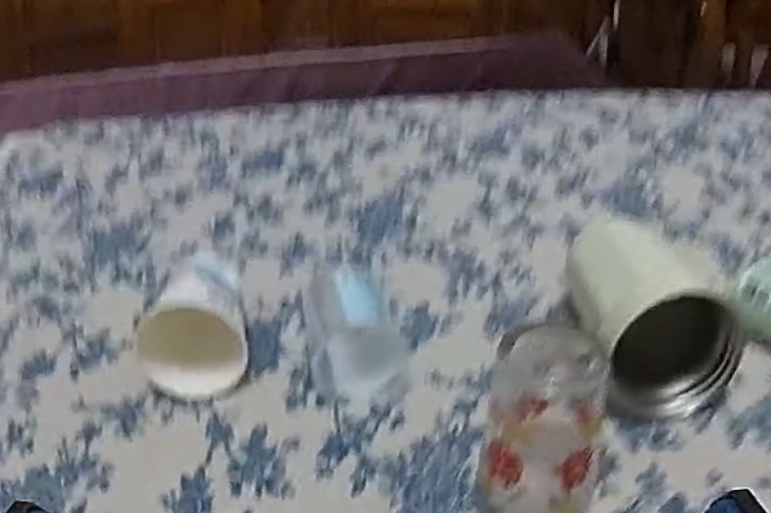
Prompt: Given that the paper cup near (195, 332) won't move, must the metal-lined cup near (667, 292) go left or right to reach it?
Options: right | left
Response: left

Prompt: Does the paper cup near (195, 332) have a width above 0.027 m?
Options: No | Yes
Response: Yes

